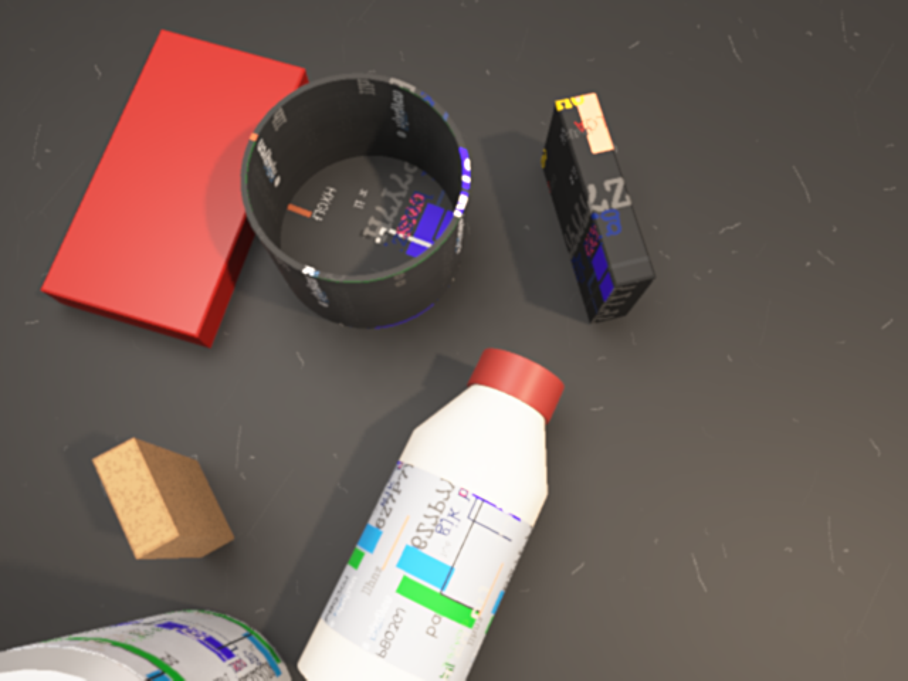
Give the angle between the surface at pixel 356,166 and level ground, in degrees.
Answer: approximately 0 degrees
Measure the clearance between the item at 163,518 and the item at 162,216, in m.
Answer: approximately 0.041 m
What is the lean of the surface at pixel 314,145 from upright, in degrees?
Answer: approximately 1 degree
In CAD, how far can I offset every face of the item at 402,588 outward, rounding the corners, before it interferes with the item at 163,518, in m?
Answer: approximately 0.042 m
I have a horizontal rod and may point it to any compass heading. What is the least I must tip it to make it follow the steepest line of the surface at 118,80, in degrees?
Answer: approximately 0 degrees
